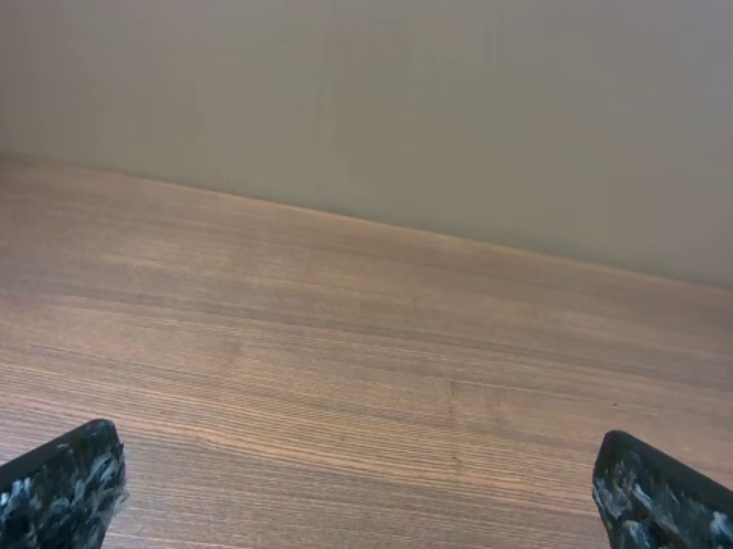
What's farther from the viewpoint: the spot at [11, 328] or the spot at [558, 192]? Answer: the spot at [558, 192]
What's the depth to the beige wall at [411, 107], in centimetres? Answer: 56.9cm
How far is the spot at [579, 227] from where the picture was taken, in centimetres? Answer: 63.5cm
Find the distance between the spot at [457, 28] and the camera. [centimetres] Answer: 52.6cm
depth of the spot at [156, 105]
[centimetres] Answer: 58.0cm
